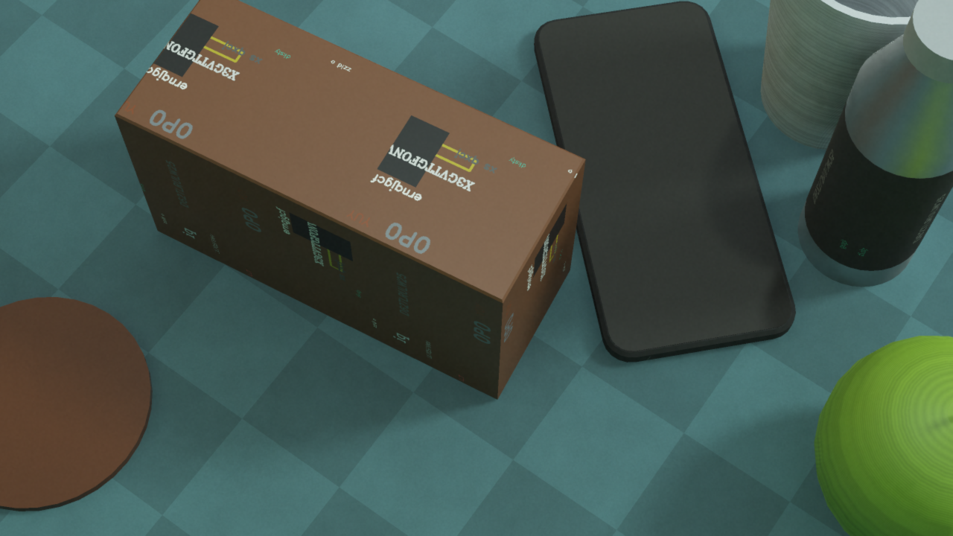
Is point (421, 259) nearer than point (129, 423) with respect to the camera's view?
Yes

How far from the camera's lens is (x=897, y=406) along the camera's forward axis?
543 mm

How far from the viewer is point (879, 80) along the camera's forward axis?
546mm

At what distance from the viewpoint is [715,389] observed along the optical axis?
24.56 inches

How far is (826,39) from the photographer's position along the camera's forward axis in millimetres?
591

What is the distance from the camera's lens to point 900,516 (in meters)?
0.54

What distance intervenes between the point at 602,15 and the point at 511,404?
0.18 m

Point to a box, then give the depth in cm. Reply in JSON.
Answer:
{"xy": [354, 189], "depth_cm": 55.7}

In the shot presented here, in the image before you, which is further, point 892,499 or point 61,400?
point 61,400

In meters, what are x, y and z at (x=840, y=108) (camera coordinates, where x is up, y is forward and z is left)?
(0.063, 0.634, -0.144)

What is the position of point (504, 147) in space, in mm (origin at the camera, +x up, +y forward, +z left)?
(42, 565, -10)

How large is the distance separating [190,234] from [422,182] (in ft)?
0.40

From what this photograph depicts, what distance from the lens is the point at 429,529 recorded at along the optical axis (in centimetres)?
59.9

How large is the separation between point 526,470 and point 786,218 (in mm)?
153

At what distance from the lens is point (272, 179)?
1.833 ft

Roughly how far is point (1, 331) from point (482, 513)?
0.20 m

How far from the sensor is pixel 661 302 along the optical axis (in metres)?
0.63

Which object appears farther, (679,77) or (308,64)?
(679,77)
